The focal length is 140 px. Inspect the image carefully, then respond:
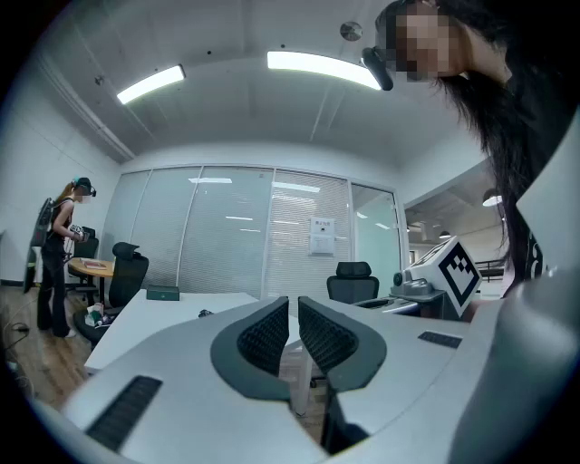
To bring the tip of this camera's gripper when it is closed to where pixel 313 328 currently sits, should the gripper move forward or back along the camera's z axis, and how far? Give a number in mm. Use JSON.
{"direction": "back", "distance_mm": 29}

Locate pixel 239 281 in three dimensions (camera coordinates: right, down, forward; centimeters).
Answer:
(-59.0, 57.0, 146.2)

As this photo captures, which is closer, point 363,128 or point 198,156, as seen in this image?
point 198,156

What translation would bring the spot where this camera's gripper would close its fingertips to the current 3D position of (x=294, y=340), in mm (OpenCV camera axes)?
(9, 452, 428)

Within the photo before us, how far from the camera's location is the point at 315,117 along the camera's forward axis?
79.60 inches

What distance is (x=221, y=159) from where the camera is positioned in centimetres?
176.1

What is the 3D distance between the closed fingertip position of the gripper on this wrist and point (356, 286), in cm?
134.0

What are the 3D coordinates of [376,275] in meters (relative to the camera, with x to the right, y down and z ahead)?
(1.192, 0.620, 1.688)

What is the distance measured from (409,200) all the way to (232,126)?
324.6 cm

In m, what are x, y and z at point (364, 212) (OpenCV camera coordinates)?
(1.084, -0.284, 1.871)

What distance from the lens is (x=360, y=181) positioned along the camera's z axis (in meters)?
1.935

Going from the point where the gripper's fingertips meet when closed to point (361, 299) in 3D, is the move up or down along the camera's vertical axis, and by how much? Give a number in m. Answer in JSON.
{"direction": "down", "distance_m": 0.591}

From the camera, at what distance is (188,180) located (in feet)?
5.379

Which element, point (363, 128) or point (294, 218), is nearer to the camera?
point (294, 218)

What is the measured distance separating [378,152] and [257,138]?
7.214ft

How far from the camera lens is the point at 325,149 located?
2.001 meters

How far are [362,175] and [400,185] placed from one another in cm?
84.5

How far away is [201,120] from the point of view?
6.033 ft

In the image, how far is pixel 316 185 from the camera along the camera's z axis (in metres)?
1.827

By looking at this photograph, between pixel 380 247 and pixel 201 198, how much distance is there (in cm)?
259.3

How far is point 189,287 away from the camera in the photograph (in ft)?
4.484

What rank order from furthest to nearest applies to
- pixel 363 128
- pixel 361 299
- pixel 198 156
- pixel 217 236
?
pixel 363 128, pixel 198 156, pixel 217 236, pixel 361 299

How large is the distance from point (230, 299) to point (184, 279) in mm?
842

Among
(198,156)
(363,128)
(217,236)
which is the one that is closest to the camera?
(217,236)

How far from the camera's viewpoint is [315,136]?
6.624 feet

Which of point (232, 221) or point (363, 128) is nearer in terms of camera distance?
point (232, 221)

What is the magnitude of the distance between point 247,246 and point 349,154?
7.069 ft
